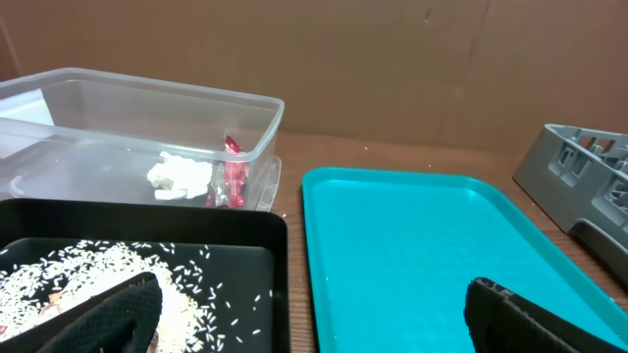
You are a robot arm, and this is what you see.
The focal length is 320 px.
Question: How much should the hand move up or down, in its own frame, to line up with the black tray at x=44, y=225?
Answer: down: 10.1 centimetres

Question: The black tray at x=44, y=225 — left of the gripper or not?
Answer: yes

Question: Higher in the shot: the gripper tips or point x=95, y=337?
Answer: the gripper tips

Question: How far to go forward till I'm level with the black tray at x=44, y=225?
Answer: 17.8 centimetres

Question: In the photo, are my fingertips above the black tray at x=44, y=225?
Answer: no

